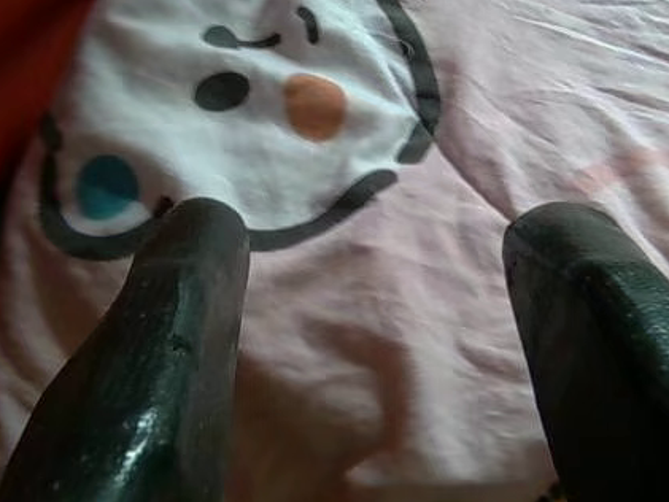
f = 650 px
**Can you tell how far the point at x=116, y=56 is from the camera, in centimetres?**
24.9 centimetres

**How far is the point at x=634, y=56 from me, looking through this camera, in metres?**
0.256 metres

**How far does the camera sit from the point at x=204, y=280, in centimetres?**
7.5 centimetres

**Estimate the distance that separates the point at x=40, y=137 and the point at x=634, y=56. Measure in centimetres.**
24.0 centimetres

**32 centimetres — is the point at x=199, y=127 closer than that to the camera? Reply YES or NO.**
YES

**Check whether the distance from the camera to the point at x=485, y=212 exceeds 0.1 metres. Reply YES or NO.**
YES

